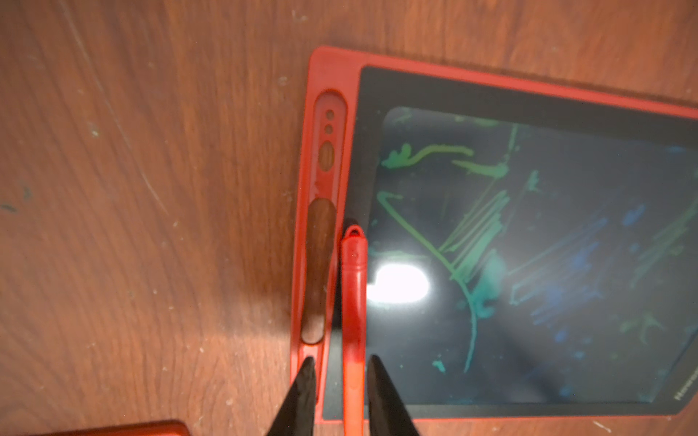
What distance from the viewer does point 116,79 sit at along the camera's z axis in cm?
7.1

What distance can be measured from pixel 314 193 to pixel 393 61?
0.148 ft

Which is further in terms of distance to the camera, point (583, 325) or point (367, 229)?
point (583, 325)

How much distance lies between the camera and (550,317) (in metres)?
0.108

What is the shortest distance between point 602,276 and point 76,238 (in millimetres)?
205

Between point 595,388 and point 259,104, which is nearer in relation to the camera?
point 259,104

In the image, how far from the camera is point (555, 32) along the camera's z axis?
7.4 cm

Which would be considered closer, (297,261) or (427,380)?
(297,261)

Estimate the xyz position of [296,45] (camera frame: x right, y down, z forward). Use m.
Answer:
(-0.014, -0.049, 0.071)

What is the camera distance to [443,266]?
0.313ft

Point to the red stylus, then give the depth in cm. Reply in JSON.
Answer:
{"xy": [353, 302], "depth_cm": 8.7}

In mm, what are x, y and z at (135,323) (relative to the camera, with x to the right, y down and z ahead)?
(-84, 37, 98)

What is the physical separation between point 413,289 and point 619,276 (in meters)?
0.090

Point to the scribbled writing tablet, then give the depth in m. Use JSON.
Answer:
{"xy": [528, 264], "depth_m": 0.098}

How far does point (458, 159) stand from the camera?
8.3cm

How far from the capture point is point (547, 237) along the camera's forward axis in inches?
3.75

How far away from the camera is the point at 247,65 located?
0.072 meters

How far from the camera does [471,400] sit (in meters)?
0.121

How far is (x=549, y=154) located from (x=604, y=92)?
24mm
